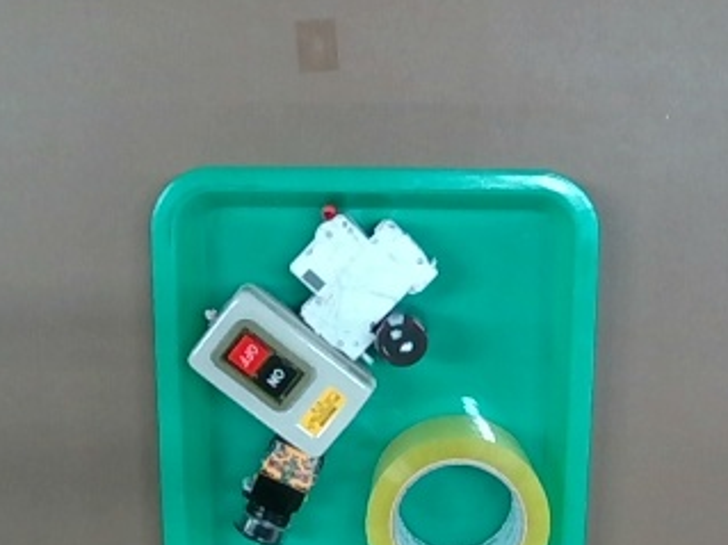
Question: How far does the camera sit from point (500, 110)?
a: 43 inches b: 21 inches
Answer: b

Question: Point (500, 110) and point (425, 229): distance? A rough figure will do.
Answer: 3 inches

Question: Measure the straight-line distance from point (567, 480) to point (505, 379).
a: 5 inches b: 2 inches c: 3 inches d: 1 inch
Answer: c

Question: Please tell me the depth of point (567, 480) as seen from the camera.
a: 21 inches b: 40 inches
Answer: a

